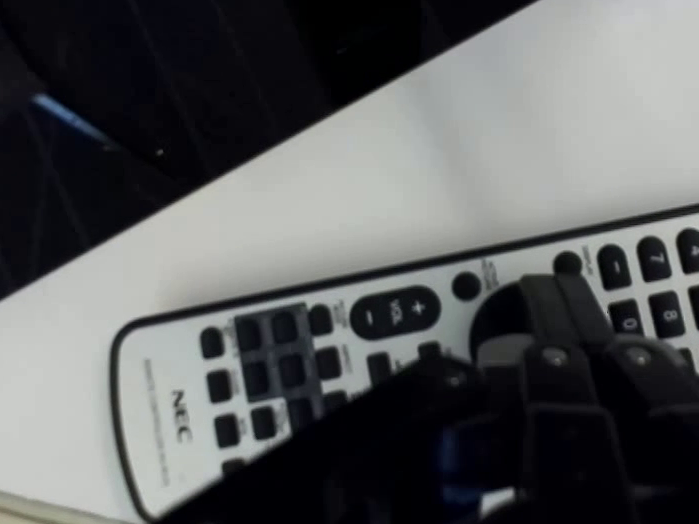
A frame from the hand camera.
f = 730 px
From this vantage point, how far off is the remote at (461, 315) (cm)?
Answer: Maybe 17.8 cm.
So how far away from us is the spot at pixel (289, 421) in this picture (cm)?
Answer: 17.8 cm or so.
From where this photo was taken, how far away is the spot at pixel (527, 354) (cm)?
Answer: It's 12.6 cm away.
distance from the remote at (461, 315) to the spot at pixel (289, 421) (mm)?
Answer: 48 mm
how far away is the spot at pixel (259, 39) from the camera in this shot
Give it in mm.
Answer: I'd estimate 949 mm.
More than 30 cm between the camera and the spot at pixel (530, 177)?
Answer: no
